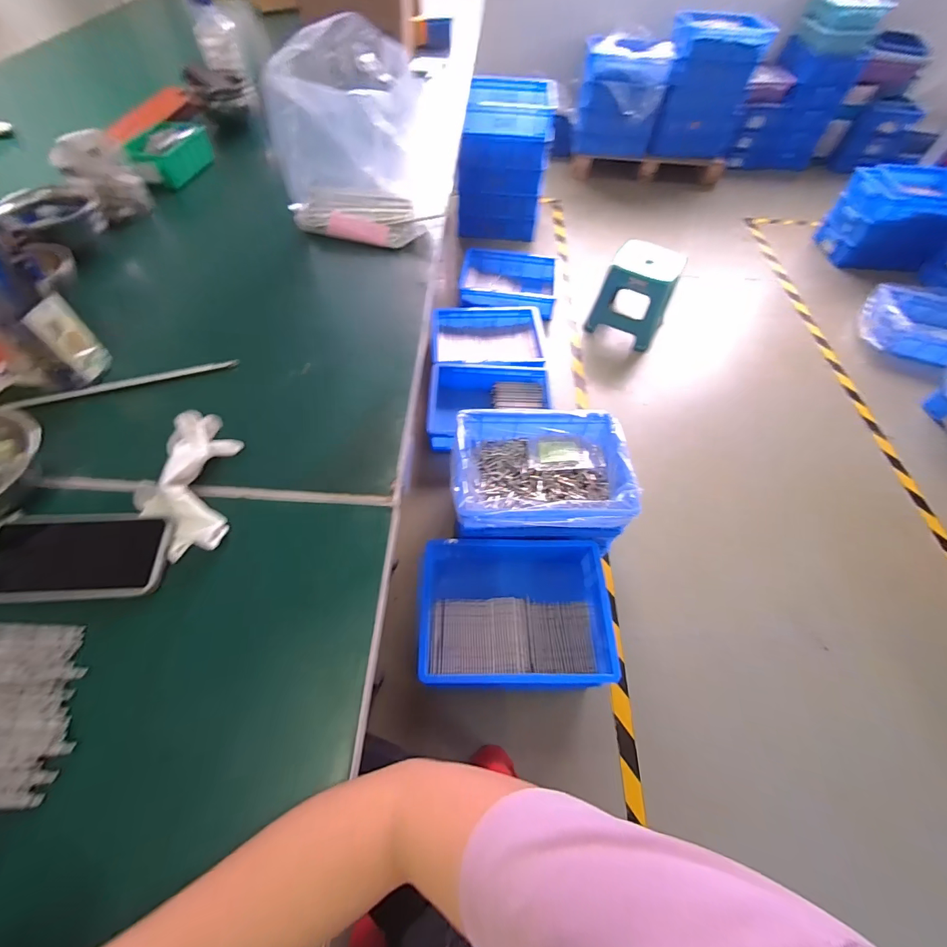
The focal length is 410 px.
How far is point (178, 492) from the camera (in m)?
0.400
